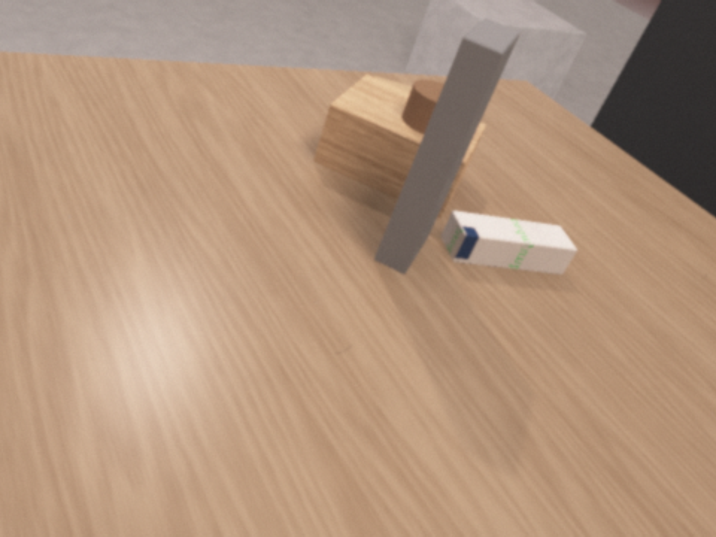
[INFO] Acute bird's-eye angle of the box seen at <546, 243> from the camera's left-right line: 12°
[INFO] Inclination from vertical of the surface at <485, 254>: 0°
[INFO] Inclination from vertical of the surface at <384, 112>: 90°
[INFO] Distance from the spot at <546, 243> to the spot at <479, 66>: 6 inches
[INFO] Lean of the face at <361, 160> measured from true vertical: 0°
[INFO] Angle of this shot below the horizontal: 35°
